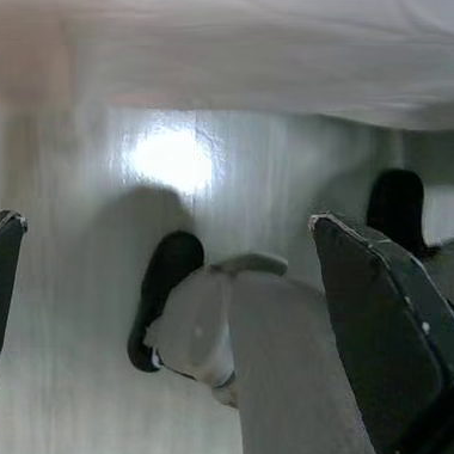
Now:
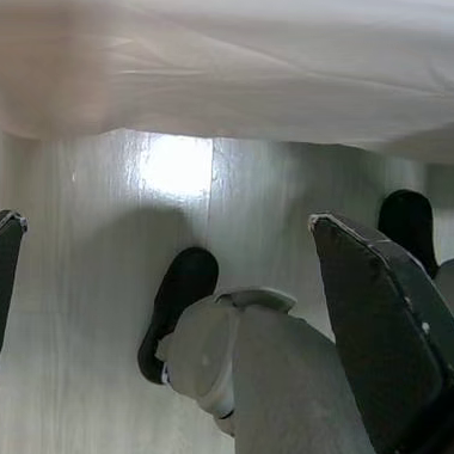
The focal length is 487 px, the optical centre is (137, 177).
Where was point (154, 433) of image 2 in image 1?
[146, 424]
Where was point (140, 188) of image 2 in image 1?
[124, 170]
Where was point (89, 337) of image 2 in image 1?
[76, 328]
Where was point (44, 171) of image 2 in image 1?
[25, 158]
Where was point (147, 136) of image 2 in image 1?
[129, 120]
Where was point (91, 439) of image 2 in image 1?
[81, 432]
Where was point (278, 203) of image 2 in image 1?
[266, 184]
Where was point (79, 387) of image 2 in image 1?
[67, 380]
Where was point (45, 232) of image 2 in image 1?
[28, 221]
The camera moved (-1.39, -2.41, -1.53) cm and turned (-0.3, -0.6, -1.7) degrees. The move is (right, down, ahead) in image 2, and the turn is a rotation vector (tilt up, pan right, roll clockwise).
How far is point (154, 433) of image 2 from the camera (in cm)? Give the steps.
In image 1: (146, 424)
Lens distortion: small
Corrected for the turn = (146, 424) rotated by (0.3, 0.6, 1.7) degrees = (144, 421)
Shift in y = 421 - 433 = -12 px
Pixels from centre = 421 - 177 = 244 px
Depth = (focal length * move down - pixels from centre * move ahead) / shift = (487 * (-2.41) - 244 * (-1.53)) / (-12) = (-1173.67 - (-373.32)) / (-12) = -800.35 / (-12) = 66.7 cm
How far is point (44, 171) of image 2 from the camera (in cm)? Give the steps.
In image 1: (25, 158)
Lens distortion: small
Corrected for the turn = (25, 158) rotated by (0.3, 0.6, 1.7) degrees = (31, 152)
Shift in y = 152 - 171 = -19 px
Pixels from centre = 152 - 177 = -25 px
Depth = (focal length * move down - pixels from centre * move ahead) / shift = (487 * (-2.41) - (-25) * (-1.53)) / (-19) = (-1173.67 - 38.25) / (-19) = -1211.92 / (-19) = 63.8 cm
